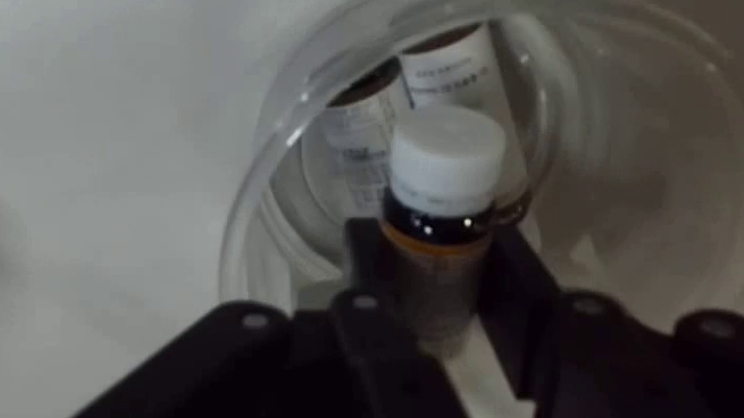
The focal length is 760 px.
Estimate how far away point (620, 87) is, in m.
0.22
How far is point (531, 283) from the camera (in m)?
0.14
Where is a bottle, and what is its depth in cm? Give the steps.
Position in the image: (448, 143)
Edges: (381, 219), (491, 237)
Apparent size = √((491 - 381)² + (237 - 219)²) = 111 px
Real size ≈ 2.2 cm
Depth = focal length · real size / apparent size = 760 · 2.2 / 111 = 15.1 cm
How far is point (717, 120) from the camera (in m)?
0.23
